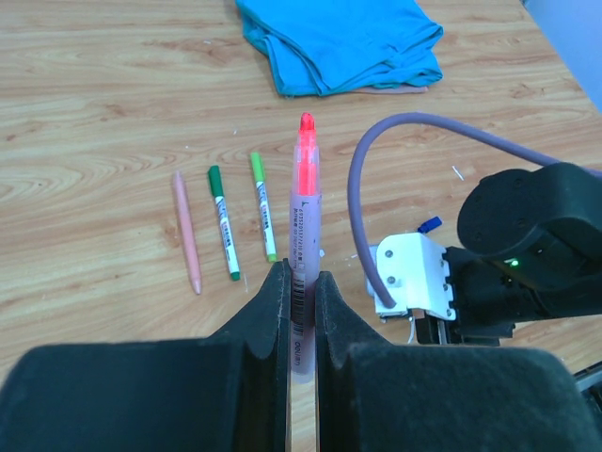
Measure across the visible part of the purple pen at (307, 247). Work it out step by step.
Real span ≈ 1.0 cm
Opposite edges: (290, 247), (319, 248)
Apparent span = sqrt((319 - 290)^2 + (248 - 247)^2) = 29 px
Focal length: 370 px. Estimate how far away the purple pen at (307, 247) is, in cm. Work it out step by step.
Distance = focal length * real span / apparent span = 370 * 1.0 / 29 = 12.8 cm
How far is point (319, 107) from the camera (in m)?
0.52
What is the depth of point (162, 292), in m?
0.38
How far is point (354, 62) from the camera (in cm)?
53.0
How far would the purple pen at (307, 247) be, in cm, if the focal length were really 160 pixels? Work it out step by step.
Distance = focal length * real span / apparent span = 160 * 1.0 / 29 = 5.5 cm
